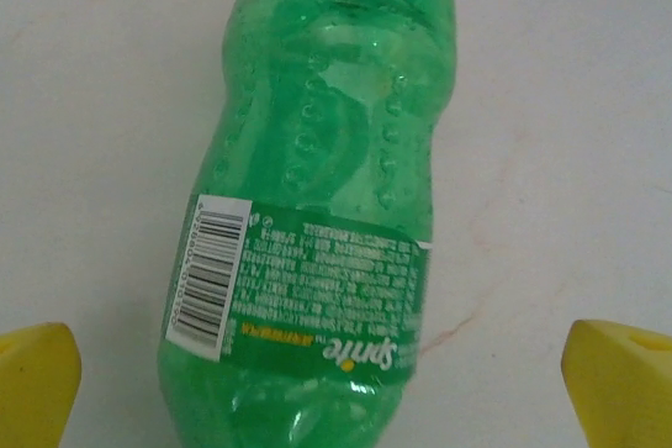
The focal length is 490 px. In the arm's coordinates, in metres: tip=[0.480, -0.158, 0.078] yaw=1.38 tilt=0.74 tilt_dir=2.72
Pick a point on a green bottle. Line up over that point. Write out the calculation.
Green bottle: pixel (317, 242)
Going straight down, the gripper lands at: (319, 347)
Gap right in the image ≈ -0.001 m
Gap up in the image ≈ 0.020 m
Image right, in the arm's axes = (cos(yaw), sin(yaw)) = (cos(1.38), sin(1.38)) = (0.190, 0.982)
Image up, in the arm's axes = (-sin(yaw), cos(yaw)) = (-0.982, 0.190)
Move = gap right * image right + gap up * image up = -0.001 * (0.190, 0.982) + 0.020 * (-0.982, 0.190) = (-0.020, 0.003) m
New position = tip + move = (0.480, -0.158) + (-0.020, 0.003) = (0.460, -0.155) m
Distance to move = sqrt((-0.020)^2 + 0.003^2) = 0.02022 m
Already lined up (within 0.02 m)? 0.02022 >= 0.02, so no
